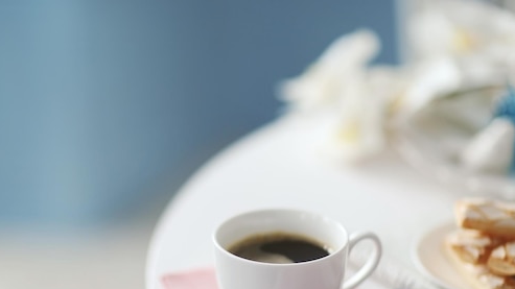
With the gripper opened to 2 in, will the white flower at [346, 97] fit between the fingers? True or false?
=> false
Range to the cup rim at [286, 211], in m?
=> Approximately 0.766 m.
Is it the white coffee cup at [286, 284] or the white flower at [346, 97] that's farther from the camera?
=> It would be the white flower.
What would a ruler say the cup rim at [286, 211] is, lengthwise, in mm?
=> That's around 89 mm.
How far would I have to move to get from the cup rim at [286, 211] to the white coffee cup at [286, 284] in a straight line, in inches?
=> The distance is about 3.3 in.
